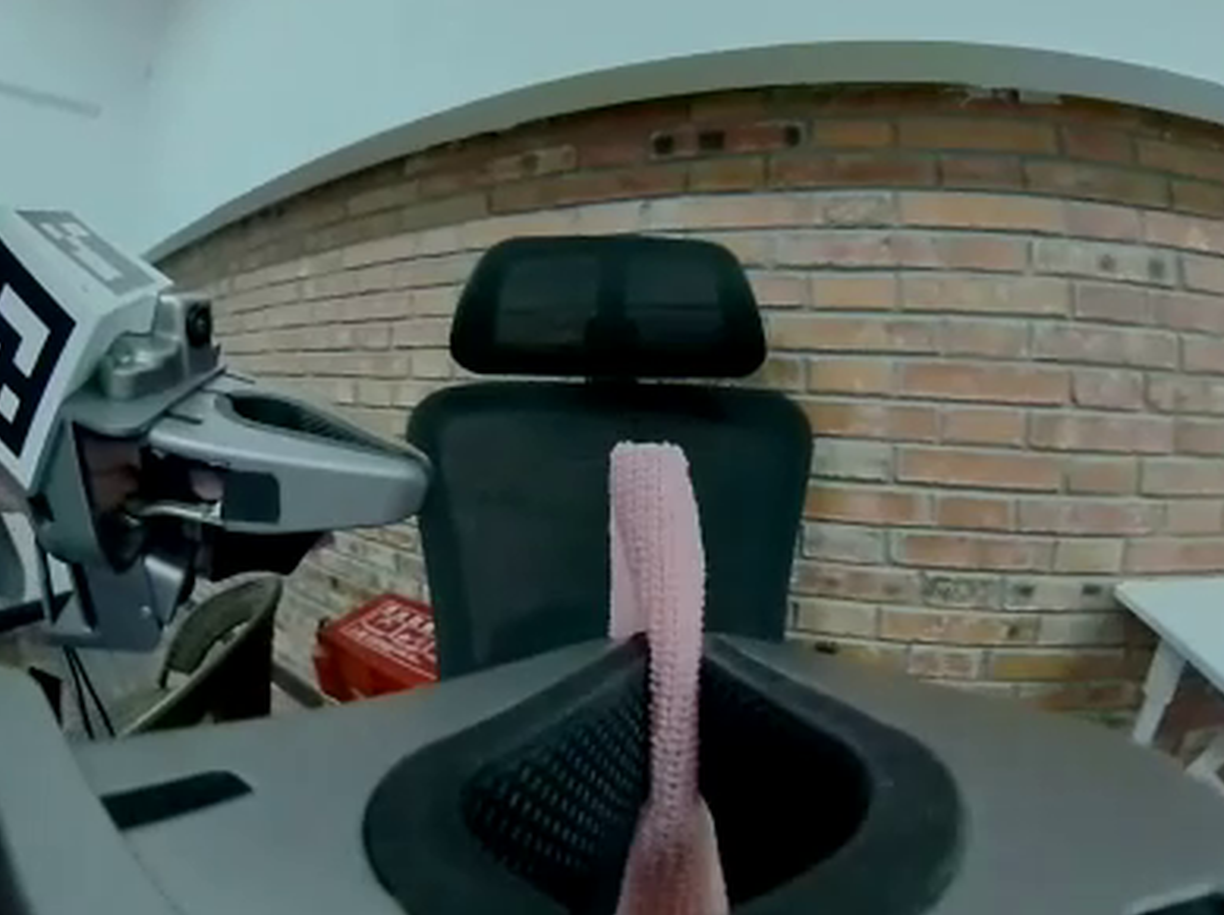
how wide would u say the headrest at 552,306 is
(1) 0.174m
(2) 0.298m
(3) 0.513m
(4) 0.880m
1

How much length does the headrest at 552,306 have?
(1) 0.349m
(2) 0.508m
(3) 0.239m
1

How far from the camera would you say the headrest at 552,306 is?
(1) 0.322m
(2) 0.552m
2

